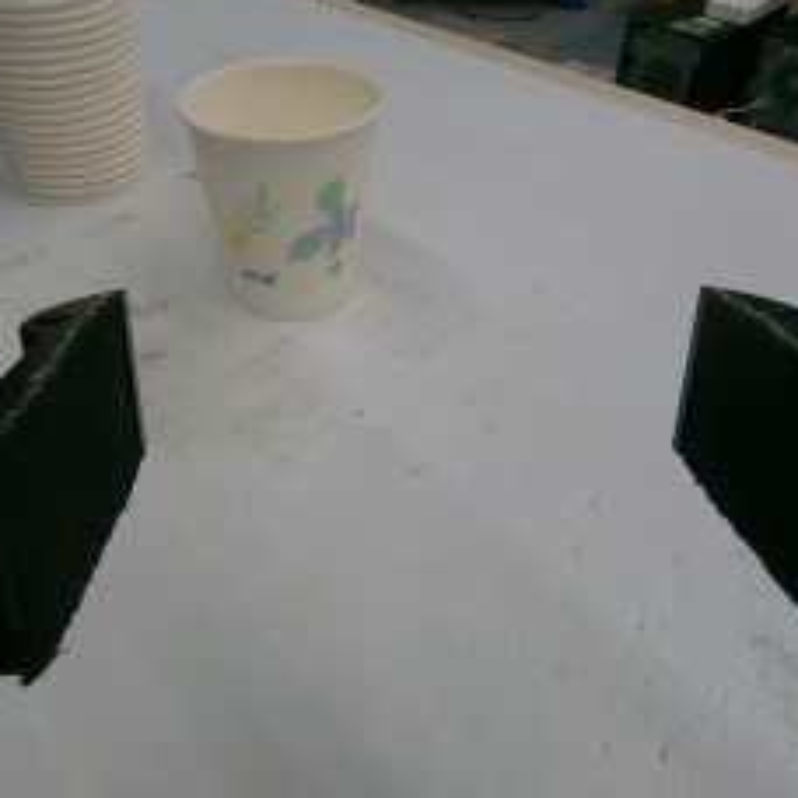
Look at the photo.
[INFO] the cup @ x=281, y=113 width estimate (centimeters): 5.8
